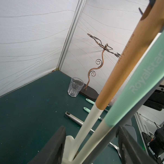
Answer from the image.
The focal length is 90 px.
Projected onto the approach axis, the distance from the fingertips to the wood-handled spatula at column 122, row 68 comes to 1.2 cm.
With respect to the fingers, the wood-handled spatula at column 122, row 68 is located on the right.
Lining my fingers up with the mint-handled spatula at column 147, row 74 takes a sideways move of 4.0 cm right.
